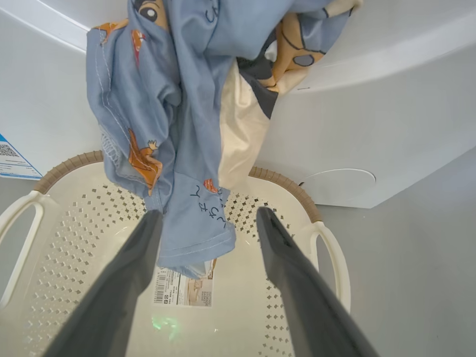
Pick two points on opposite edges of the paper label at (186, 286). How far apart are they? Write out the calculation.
Real span ≈ 7.7 cm
Edges: (156, 285), (212, 287)
Span in pixels = sqrt((212 - 156)^2 + (287 - 285)^2) = 56 px
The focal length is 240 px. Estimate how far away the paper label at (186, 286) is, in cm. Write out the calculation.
Depth = focal length * real span / span in pixels = 240 * 7.7 / 56 = 33.0 cm
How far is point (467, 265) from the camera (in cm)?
39.9
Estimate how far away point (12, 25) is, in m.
0.152
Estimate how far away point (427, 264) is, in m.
0.392
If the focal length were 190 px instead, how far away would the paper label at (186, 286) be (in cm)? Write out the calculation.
Depth = focal length * real span / span in pixels = 190 * 7.7 / 56 = 26.1 cm
